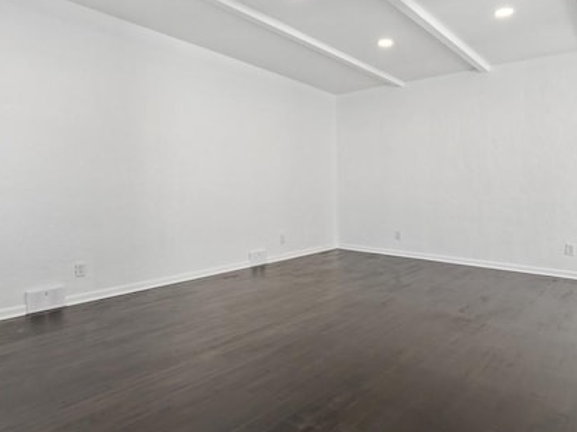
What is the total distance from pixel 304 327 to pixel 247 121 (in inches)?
123

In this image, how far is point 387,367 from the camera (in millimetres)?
2445

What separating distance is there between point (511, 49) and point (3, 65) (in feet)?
16.6

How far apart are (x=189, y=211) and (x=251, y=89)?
1.89 m

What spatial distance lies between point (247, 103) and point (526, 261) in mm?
4116

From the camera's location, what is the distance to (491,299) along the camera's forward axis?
378 centimetres

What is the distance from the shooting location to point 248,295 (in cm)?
409

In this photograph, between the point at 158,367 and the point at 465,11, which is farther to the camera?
the point at 465,11

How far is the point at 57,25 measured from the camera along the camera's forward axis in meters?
3.61

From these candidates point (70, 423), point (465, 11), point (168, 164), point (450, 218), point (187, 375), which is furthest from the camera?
point (450, 218)

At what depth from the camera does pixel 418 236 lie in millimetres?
5948

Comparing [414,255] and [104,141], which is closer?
[104,141]

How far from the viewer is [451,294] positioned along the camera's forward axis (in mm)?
3995

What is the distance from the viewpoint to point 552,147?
4618 millimetres

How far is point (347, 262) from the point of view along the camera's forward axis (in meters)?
5.70

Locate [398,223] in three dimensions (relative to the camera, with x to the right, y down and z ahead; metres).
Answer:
(1.72, 0.11, 6.17)

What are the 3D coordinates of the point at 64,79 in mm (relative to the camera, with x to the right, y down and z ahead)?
(-2020, -1250, 3709)

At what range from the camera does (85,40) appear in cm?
379

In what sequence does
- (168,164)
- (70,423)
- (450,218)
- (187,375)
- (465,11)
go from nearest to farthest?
(70,423), (187,375), (465,11), (168,164), (450,218)

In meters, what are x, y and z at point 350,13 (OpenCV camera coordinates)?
(0.58, -1.89, 3.57)

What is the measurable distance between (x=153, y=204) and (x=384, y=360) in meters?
2.95

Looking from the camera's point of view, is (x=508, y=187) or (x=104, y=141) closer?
(x=104, y=141)

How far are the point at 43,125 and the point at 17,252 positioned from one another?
43.4 inches
